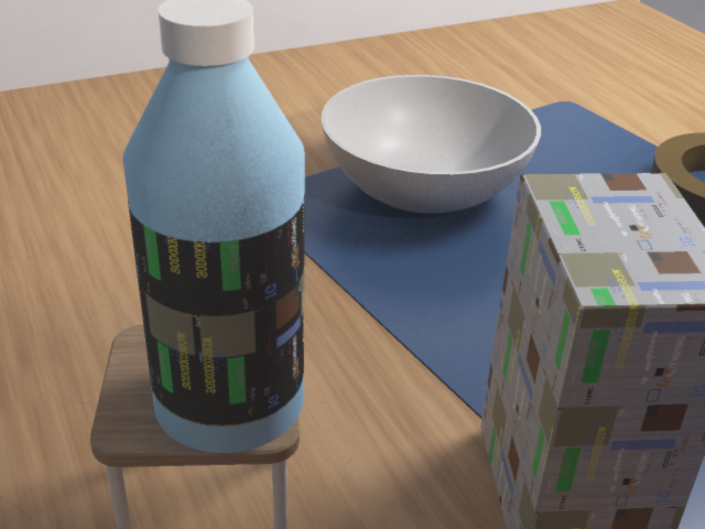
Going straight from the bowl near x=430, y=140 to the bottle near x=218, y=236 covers 45 cm.
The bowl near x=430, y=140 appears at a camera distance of 74 cm.
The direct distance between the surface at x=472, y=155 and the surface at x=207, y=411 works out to 42 cm.
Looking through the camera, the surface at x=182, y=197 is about 30 cm away.
